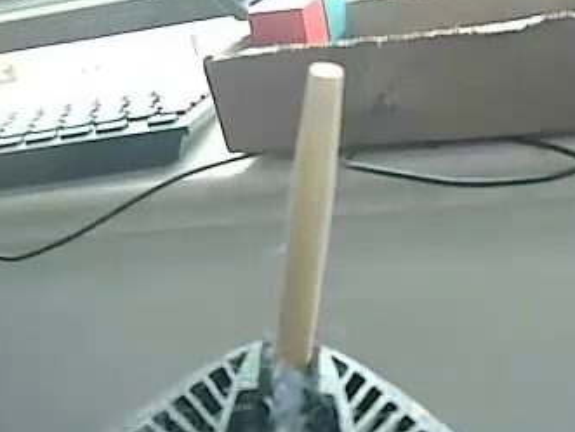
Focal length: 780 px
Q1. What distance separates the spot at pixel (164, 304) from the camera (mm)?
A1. Approximately 478 mm.

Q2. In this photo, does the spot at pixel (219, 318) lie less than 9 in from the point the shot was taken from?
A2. no

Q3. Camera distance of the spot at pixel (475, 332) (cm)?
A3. 42.3 cm from the camera.

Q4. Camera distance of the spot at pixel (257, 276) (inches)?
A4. 17.7 in from the camera.

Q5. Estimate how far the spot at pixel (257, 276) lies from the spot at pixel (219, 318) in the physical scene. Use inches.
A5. Around 1.6 in.

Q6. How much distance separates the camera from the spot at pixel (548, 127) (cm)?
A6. About 32.2 cm from the camera.

